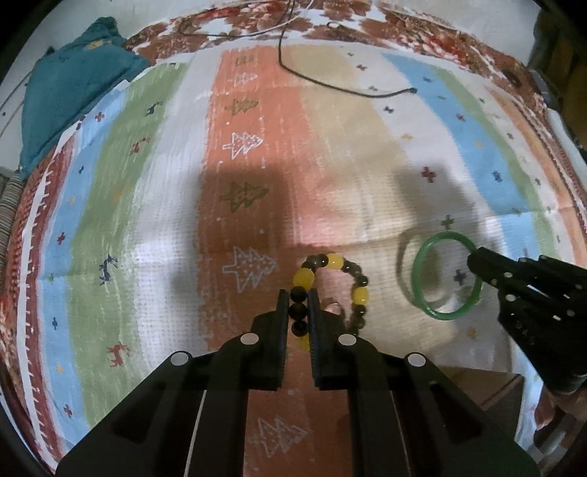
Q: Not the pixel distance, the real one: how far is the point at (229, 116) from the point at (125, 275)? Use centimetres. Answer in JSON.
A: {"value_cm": 20.4}
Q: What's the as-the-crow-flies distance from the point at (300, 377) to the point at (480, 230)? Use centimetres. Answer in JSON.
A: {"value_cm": 22.8}
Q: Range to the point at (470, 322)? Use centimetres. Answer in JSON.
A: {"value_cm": 15.8}
